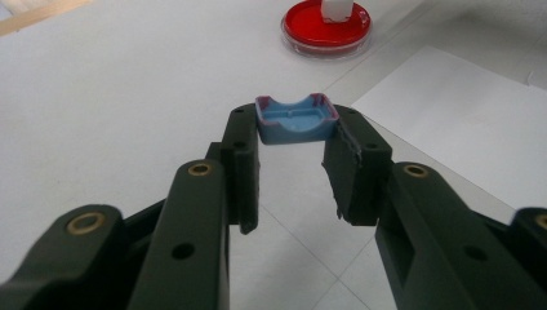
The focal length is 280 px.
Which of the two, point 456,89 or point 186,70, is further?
point 186,70

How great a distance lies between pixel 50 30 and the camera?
0.29 metres

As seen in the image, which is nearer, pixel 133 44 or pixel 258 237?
pixel 258 237

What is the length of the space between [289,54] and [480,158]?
16.2cm

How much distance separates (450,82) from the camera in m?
0.21

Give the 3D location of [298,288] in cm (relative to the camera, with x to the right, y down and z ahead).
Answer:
(1.2, 6.5, 13.6)

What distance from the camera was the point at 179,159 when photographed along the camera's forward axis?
0.18m

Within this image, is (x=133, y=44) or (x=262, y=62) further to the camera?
(x=133, y=44)

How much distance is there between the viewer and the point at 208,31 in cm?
27.3

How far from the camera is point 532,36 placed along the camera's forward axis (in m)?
0.24

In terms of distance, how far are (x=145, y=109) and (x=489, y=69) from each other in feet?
0.89

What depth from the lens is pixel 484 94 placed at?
203 millimetres

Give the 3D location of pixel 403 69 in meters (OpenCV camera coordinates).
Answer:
(0.105, -0.070, 0.226)

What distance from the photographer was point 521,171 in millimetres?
166

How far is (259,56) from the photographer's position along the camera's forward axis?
245 mm

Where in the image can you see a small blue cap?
[296, 120]

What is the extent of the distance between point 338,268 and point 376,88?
0.14m

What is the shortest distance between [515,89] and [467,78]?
32 mm
